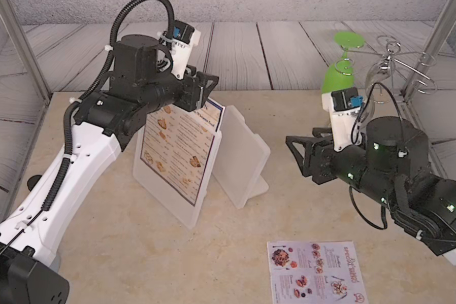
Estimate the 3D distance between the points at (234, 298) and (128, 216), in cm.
32.2
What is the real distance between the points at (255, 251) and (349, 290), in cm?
21.7
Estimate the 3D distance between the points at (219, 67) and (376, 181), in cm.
74.3
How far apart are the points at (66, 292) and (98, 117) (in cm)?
23.0
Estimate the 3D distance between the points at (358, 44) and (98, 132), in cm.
70.6
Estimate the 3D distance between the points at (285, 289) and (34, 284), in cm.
59.0
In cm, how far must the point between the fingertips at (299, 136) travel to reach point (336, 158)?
10.9
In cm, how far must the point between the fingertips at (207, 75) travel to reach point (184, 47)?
11.1
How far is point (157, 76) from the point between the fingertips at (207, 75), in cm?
13.8
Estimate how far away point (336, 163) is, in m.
0.579
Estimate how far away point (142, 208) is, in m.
0.981
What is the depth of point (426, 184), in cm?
50.3
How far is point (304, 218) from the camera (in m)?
0.954
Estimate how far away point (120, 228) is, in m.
0.950
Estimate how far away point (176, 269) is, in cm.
88.2
